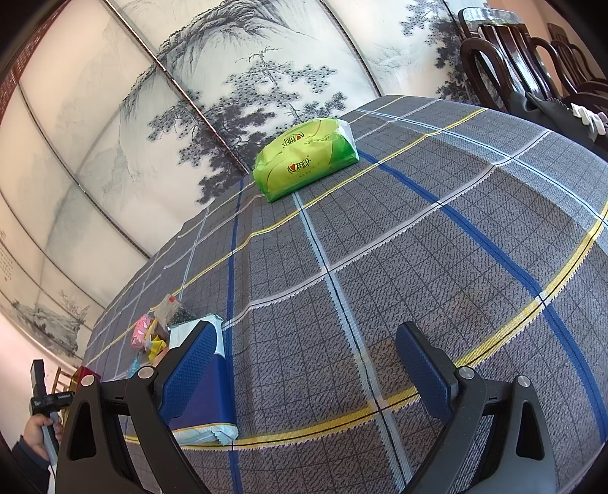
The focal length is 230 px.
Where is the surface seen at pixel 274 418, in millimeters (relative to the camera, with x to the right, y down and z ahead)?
(-19, 98, 118)

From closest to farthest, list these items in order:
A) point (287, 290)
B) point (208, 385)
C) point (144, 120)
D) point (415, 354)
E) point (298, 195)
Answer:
point (415, 354)
point (208, 385)
point (287, 290)
point (298, 195)
point (144, 120)

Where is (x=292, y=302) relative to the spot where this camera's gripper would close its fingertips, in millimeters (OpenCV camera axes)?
(-11, -2, 48)

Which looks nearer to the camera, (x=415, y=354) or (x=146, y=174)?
(x=415, y=354)

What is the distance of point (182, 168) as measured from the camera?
58.5cm

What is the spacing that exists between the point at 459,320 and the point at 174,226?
80.2 centimetres

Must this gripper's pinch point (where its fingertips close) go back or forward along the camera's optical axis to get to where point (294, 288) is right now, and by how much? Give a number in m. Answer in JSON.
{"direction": "forward", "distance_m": 0.058}

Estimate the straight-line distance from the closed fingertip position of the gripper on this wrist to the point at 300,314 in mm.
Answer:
37

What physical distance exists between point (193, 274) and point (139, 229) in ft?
1.839

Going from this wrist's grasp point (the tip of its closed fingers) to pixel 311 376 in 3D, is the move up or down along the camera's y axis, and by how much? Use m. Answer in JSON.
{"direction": "down", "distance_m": 0.035}

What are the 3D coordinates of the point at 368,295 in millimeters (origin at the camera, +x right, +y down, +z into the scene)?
(41, 24, 146)

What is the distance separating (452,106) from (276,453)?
0.449 metres

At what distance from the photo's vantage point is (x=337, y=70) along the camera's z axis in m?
0.526

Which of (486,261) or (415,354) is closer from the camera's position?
(415,354)

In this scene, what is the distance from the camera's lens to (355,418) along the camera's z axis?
0.097m

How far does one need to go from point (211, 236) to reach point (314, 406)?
330 mm

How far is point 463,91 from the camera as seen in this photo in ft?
1.915

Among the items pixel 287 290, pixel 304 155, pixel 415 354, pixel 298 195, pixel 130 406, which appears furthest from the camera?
pixel 298 195

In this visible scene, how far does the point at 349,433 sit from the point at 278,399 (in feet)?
0.168

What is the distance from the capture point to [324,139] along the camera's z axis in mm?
258

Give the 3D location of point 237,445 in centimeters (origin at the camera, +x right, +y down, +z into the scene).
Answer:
(-4.5, 12.5, 11.3)

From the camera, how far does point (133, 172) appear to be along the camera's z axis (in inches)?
21.55

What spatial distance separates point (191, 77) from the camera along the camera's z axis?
43.0 centimetres

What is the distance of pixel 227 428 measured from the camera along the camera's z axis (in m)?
0.117

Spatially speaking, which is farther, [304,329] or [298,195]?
[298,195]

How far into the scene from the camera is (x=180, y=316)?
0.732 ft

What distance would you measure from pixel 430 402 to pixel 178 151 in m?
0.732
